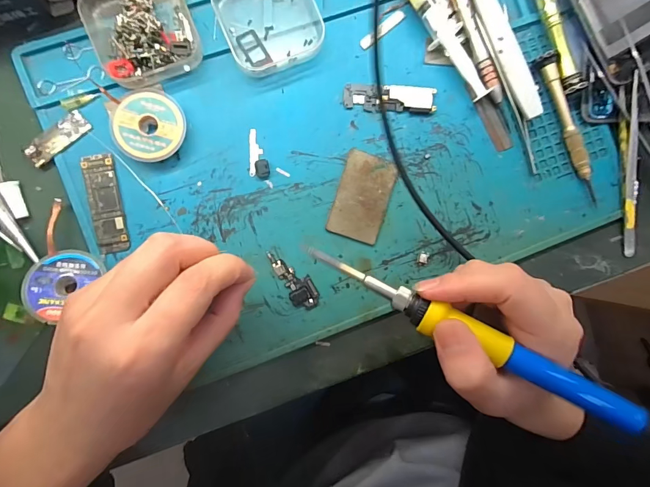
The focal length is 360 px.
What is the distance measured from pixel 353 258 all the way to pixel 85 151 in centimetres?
19.3

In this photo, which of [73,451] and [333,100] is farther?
[333,100]

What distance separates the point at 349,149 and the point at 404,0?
0.370ft

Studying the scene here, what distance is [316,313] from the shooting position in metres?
0.256

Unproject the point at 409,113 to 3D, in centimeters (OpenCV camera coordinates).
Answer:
(6.1, -9.3, 26.0)

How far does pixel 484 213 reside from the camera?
265 millimetres

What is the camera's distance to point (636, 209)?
0.268 metres

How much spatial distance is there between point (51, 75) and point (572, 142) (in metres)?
0.361

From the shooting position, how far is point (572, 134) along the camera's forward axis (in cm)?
26.1

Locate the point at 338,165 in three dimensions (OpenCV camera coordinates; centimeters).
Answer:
(0.9, -5.5, 25.8)

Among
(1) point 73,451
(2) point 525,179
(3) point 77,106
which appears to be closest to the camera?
(1) point 73,451

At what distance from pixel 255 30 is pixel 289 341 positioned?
0.702 feet

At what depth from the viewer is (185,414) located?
9.65 inches

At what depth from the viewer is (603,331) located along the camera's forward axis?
1.033 m

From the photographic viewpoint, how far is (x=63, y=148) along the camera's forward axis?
0.793ft

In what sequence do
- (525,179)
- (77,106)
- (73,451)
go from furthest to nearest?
1. (525,179)
2. (77,106)
3. (73,451)

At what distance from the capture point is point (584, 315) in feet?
3.538

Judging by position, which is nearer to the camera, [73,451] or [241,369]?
[73,451]

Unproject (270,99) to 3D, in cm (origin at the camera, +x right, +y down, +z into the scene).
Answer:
(-3.7, -10.0, 25.5)

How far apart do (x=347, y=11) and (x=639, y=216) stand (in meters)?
0.264

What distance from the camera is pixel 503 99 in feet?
0.861

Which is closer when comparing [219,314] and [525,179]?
[219,314]

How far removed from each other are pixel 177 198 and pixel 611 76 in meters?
0.319
